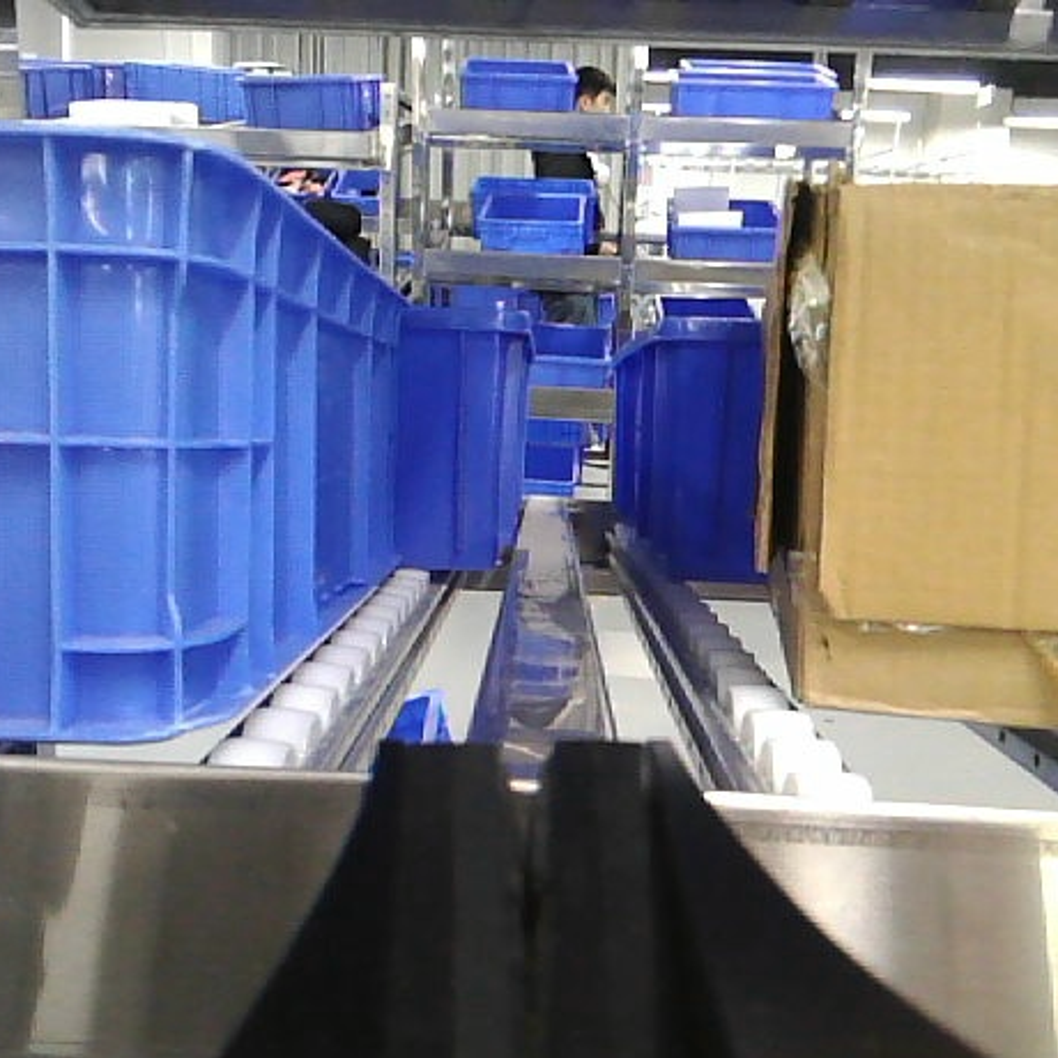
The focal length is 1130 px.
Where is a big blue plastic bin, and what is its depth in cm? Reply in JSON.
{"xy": [691, 380], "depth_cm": 73.4}
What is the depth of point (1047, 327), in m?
0.40
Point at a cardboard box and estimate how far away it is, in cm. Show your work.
Pixel: (1026, 449)
Edges: (1010, 189), (1010, 723)
Span in pixels = 723 - 189 = 534 px
Physical span ~ 19.1 cm
Depth = focal length * physical span / span in pixels = 1130 * 19.1 / 534 = 40.4 cm
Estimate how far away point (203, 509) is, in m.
0.33
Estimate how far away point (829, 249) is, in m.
0.42
